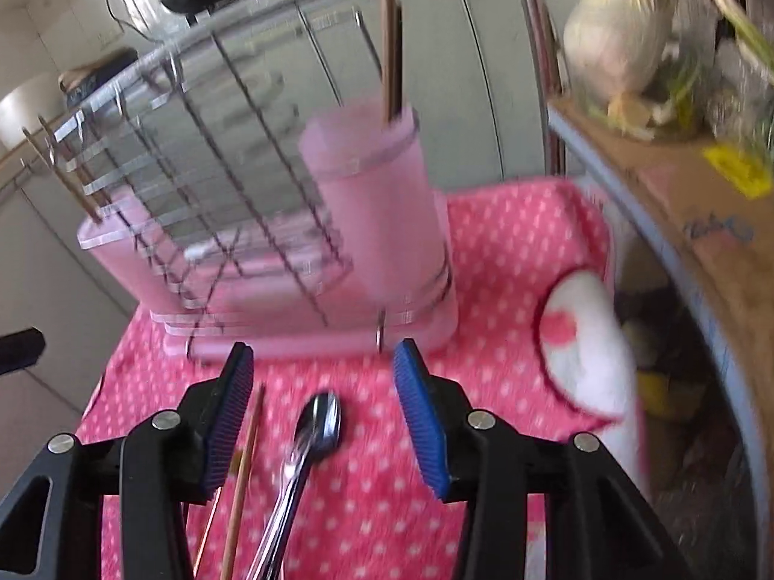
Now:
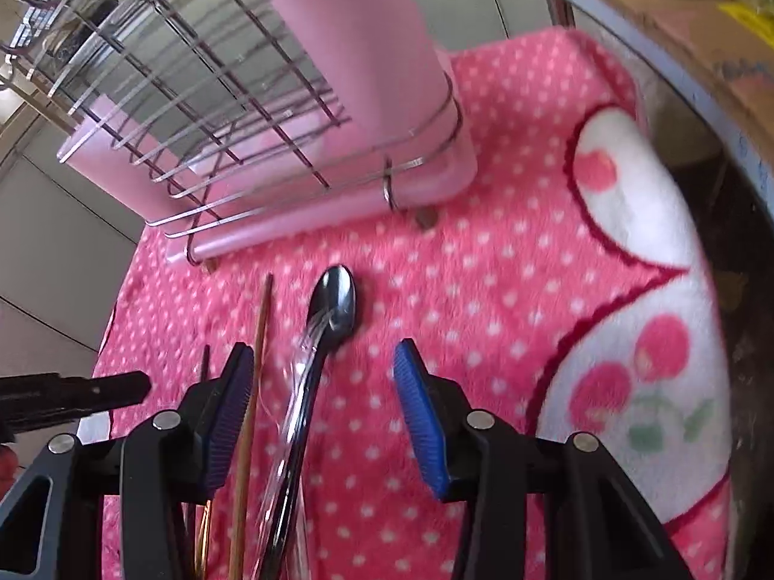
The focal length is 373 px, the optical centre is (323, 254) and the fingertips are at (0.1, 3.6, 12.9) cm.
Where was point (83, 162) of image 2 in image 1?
[103, 253]
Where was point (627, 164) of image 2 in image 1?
[587, 324]
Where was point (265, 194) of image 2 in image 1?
[266, 314]
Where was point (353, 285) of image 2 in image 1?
[339, 408]
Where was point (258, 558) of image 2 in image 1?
out of view
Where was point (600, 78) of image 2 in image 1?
[578, 237]
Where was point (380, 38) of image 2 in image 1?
[398, 225]
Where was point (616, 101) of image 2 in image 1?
[588, 262]
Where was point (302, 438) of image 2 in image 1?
[286, 526]
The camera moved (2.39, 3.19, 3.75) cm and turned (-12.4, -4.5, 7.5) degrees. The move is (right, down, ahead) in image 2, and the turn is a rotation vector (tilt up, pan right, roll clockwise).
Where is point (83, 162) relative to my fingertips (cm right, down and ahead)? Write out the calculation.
Same point in image 1: (103, 253)
Lens distortion: too large to triangulate
Depth by eye ≈ 23.2 cm
Right of the camera ≈ -18.1 cm
Down from the camera ≈ -6.9 cm
Offset = (right, down, depth) − fingertips = (-18.1, -6.9, 23.2) − (0.1, 3.6, 12.9) = (-18.2, -10.5, 10.3) cm
Would the fingertips close on that exact spot? no
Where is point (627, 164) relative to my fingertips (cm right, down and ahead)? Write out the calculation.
Same point in image 1: (587, 324)
Lens distortion: too large to triangulate
Depth by eye ≈ 15.5 cm
Right of the camera ≈ 17.5 cm
Down from the camera ≈ -5.2 cm
Offset = (right, down, depth) − fingertips = (17.5, -5.2, 15.5) − (0.1, 3.6, 12.9) = (17.4, -8.8, 2.6) cm
Would the fingertips close on that exact spot? no
